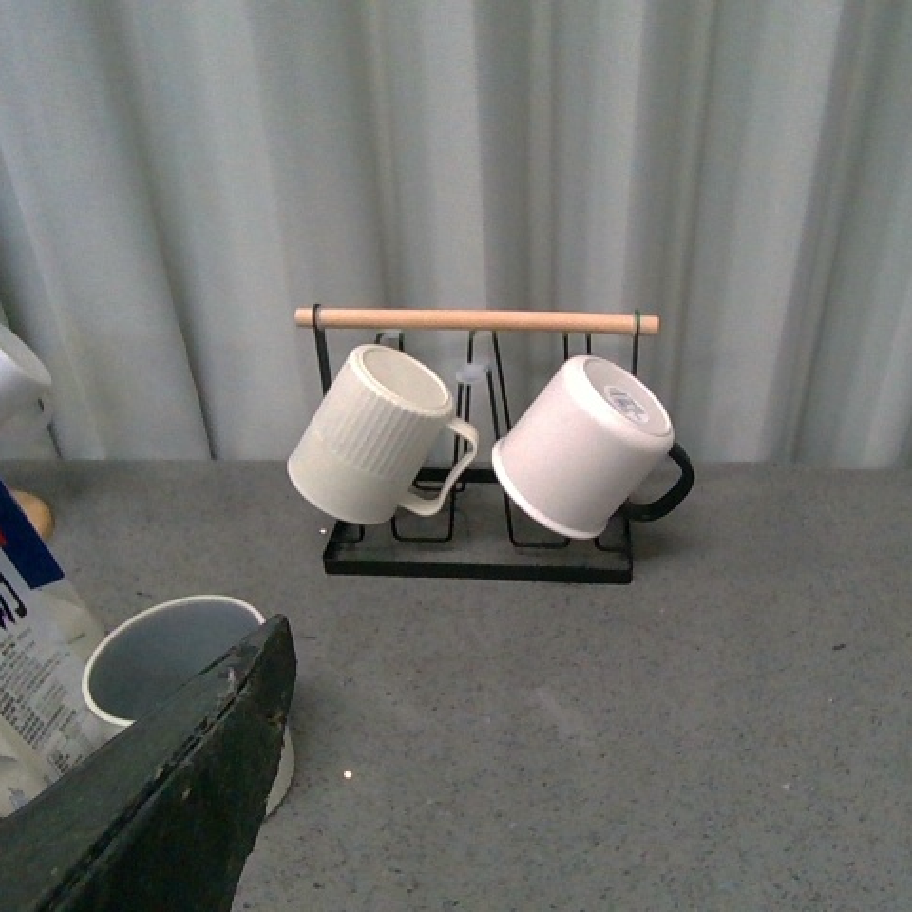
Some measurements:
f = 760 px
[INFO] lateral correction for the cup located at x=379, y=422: Left
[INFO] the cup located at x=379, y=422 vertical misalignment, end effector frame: Down by 143 millimeters
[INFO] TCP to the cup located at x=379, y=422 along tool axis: 344 millimeters
